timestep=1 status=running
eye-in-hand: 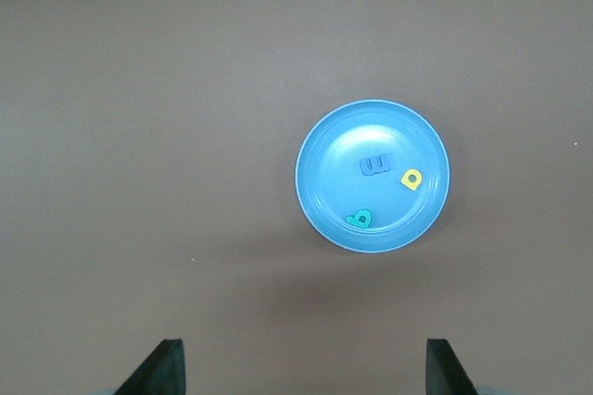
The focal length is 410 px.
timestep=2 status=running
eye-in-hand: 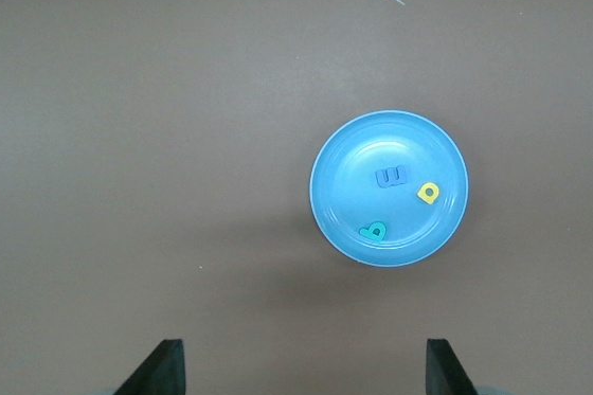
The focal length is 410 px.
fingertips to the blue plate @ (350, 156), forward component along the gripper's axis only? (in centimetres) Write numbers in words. thirty-seven centimetres
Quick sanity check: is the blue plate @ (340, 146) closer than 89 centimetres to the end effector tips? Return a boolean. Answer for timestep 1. true
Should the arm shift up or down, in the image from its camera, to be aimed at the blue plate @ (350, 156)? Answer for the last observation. up
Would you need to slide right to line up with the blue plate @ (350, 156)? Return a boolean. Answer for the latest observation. true
